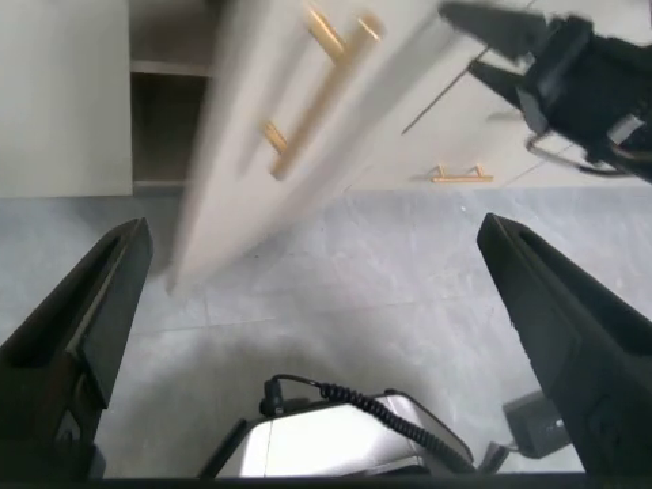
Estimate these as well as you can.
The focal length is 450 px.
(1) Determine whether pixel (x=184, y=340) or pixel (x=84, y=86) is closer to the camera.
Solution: Between pixel (x=184, y=340) and pixel (x=84, y=86), the one that comes first in depth is pixel (x=84, y=86).
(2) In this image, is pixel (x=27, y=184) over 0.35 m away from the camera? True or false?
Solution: true
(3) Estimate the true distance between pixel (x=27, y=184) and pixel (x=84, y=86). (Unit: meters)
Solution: Pixel (x=84, y=86) lies at a distance from pixel (x=27, y=184) of about 0.254 m.
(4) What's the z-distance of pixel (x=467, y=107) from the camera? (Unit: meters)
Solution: In camera coordinates, pixel (x=467, y=107) has a depth of 0.701 m.
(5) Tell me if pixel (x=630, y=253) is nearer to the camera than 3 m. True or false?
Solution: true
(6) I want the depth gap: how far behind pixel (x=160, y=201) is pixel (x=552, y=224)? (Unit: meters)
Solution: Along the optical axis, pixel (x=552, y=224) is offset behind pixel (x=160, y=201) by 0.432 m.
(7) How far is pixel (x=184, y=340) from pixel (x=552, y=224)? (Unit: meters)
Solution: The estimated distance from pixel (x=552, y=224) to pixel (x=184, y=340) is 1.041 m.
